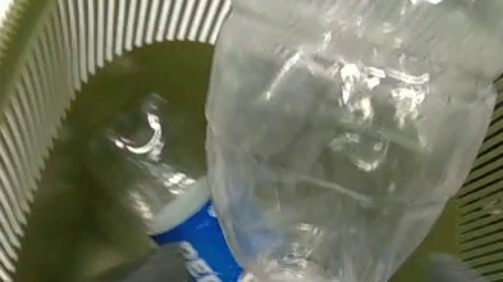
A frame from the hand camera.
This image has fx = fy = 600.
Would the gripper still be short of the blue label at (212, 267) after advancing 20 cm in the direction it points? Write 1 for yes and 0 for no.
0
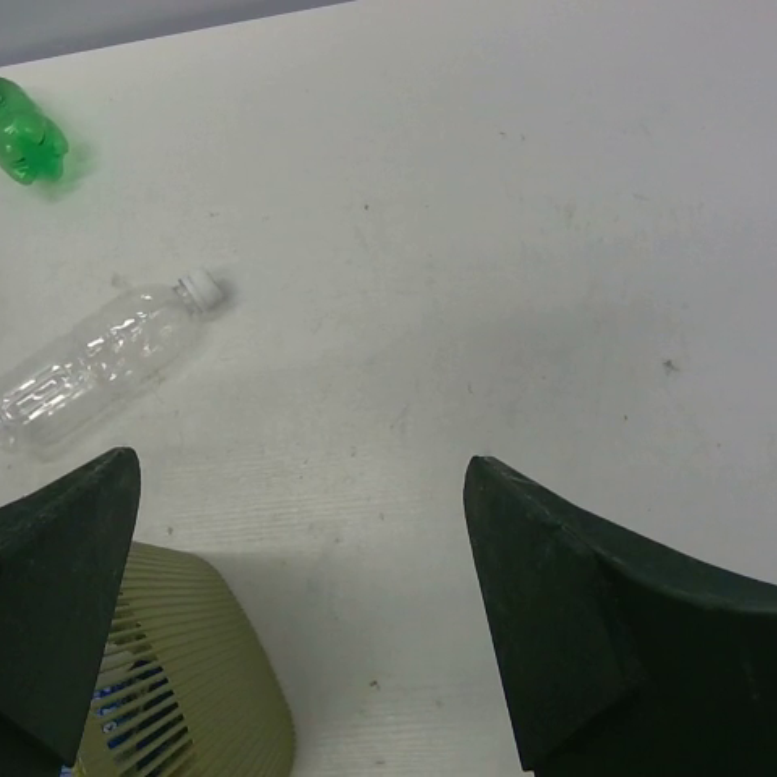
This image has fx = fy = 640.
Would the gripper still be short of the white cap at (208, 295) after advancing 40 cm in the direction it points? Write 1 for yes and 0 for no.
0
